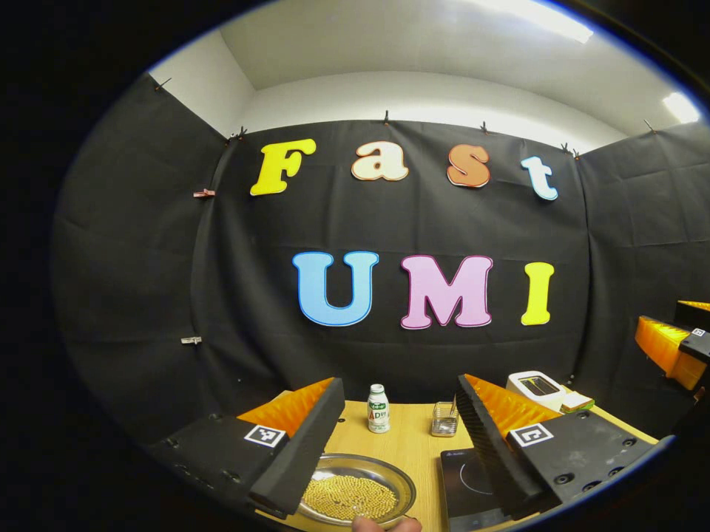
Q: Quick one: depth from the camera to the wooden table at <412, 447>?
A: 441 mm
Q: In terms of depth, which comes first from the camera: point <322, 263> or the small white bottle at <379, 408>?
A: the small white bottle at <379, 408>
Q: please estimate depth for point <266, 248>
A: 904 mm
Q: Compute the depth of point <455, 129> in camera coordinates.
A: 848 mm
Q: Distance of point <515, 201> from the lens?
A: 781 mm
